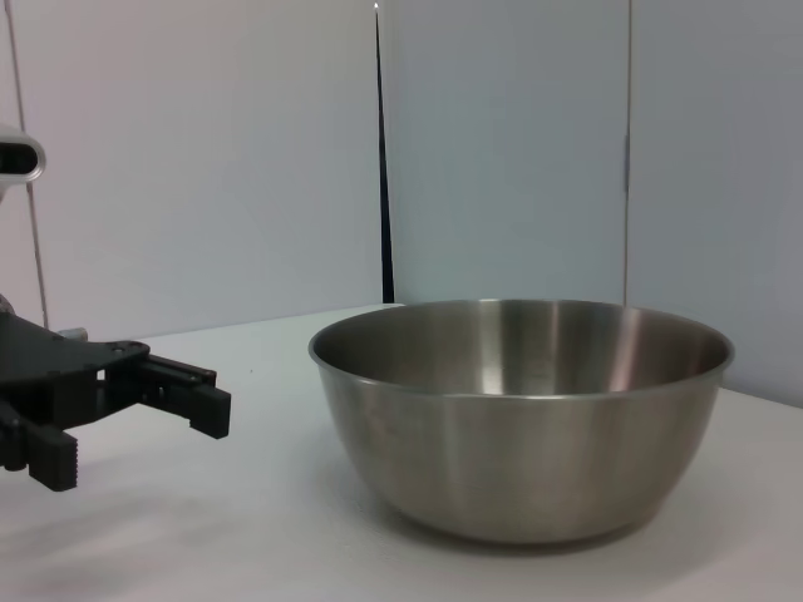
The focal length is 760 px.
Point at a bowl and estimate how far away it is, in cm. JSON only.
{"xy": [520, 413], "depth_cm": 31.5}
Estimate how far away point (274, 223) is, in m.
0.901
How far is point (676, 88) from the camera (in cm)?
59.8
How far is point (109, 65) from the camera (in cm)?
77.2
